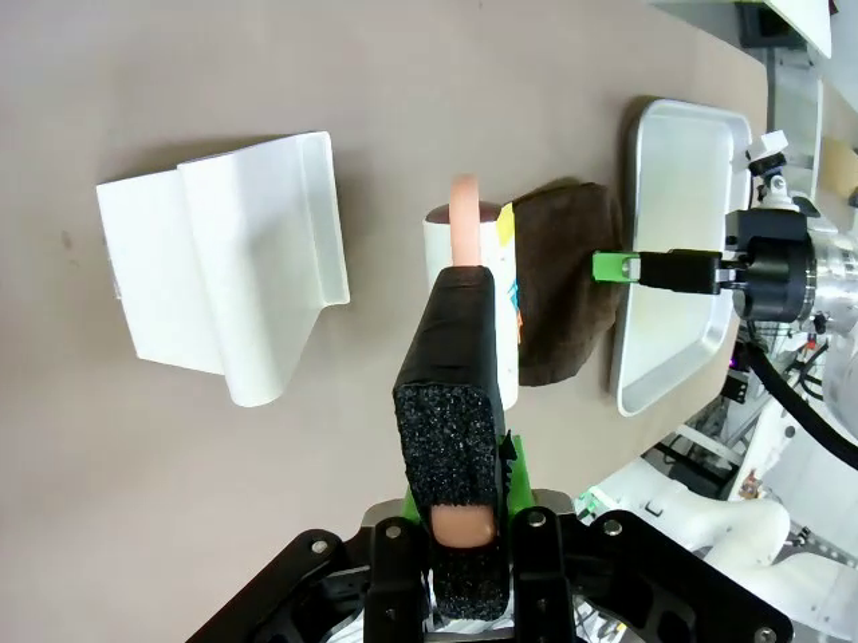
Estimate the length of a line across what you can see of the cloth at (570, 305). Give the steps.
Actual size ≈ 17.7 cm
Endpoints: (567, 178), (573, 375)
Apparent size = √((573 − 567)² + (375 − 178)²) = 197 px
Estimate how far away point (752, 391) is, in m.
1.755
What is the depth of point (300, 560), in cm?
9.5
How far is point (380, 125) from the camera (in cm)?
28.3
